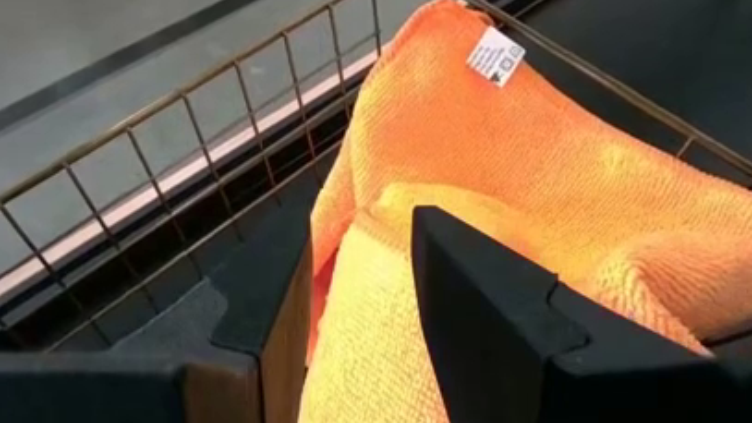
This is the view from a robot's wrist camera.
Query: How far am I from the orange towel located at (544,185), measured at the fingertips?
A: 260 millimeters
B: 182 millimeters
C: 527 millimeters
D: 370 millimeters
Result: B
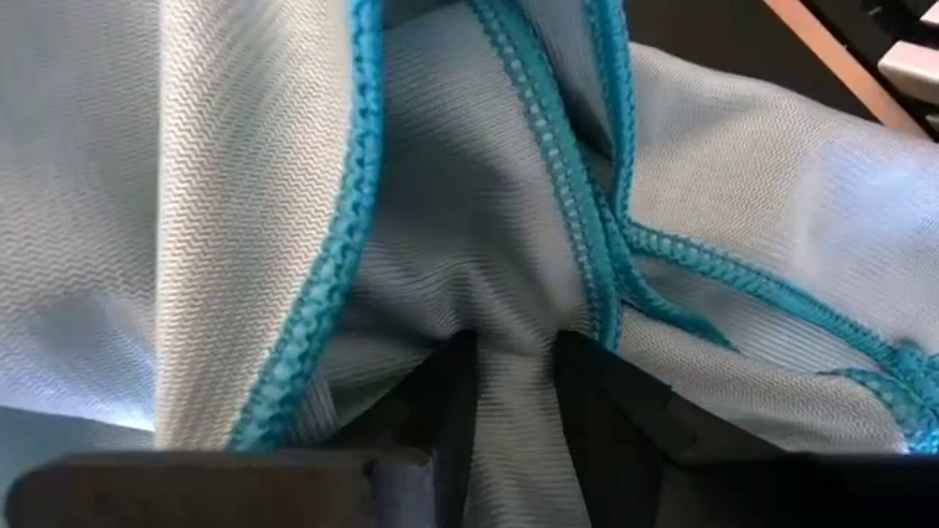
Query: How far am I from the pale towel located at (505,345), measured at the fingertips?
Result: 5 millimeters.
